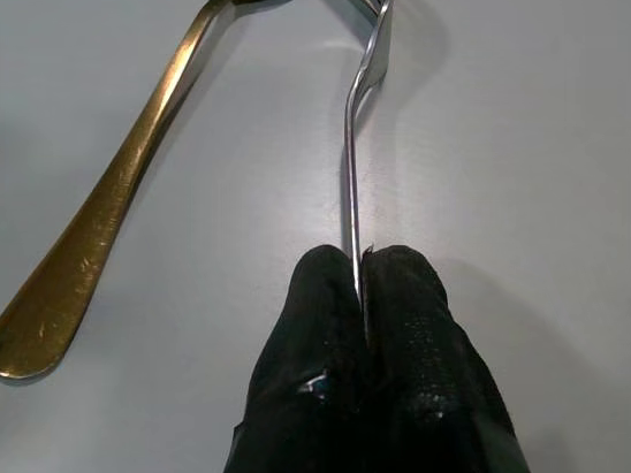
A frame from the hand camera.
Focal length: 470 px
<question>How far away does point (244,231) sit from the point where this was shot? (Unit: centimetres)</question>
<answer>12.0 cm.</answer>
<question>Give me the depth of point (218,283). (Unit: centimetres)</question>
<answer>11.4 cm.</answer>
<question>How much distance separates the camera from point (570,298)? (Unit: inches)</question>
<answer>4.3 in.</answer>
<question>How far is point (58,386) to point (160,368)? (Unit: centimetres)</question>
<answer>2.3 cm.</answer>
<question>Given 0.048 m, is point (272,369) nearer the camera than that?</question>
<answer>No.</answer>
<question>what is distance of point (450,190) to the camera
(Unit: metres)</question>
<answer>0.123 m.</answer>
